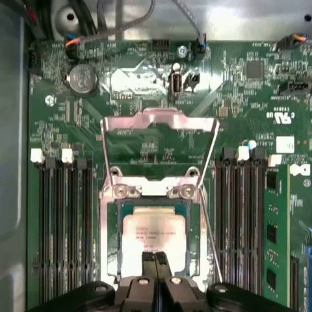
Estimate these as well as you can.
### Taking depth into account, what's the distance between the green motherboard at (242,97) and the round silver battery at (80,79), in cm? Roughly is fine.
Around 12 cm

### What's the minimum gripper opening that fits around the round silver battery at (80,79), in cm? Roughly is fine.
Around 2 cm

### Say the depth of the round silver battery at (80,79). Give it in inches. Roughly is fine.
Around 7 in

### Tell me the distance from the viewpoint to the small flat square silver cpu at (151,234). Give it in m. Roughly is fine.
Around 0.18 m

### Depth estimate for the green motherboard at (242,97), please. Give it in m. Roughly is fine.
Around 0.18 m

